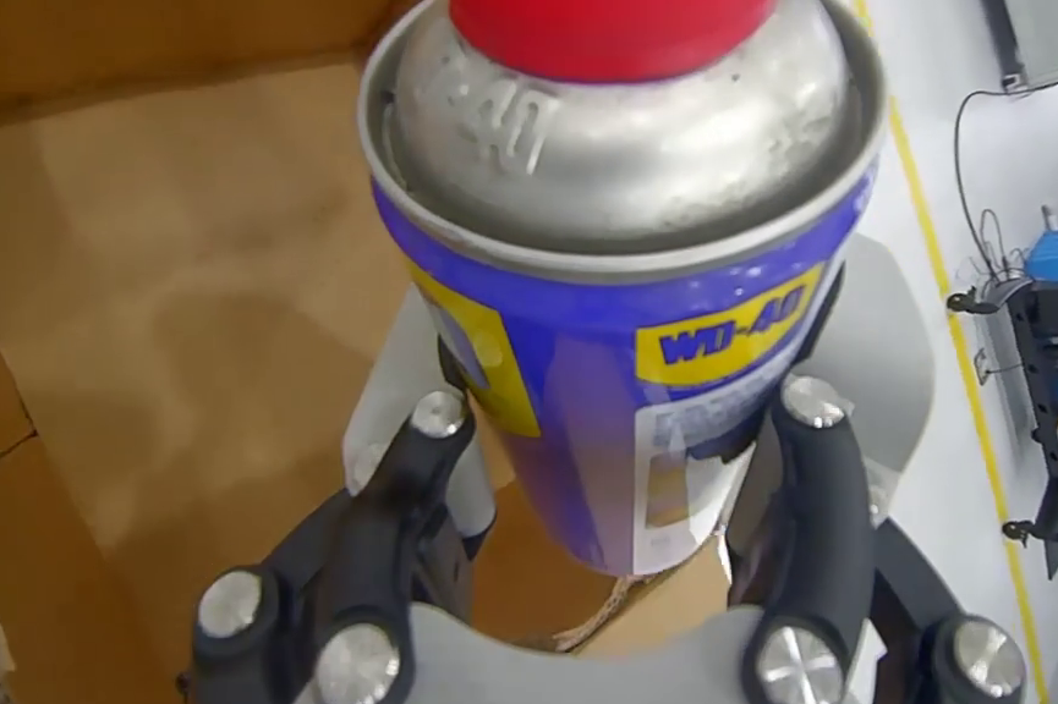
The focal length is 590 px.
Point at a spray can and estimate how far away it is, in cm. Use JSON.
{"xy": [620, 144], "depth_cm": 6.0}
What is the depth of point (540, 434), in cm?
9.1
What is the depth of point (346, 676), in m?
0.056
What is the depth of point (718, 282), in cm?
6.1
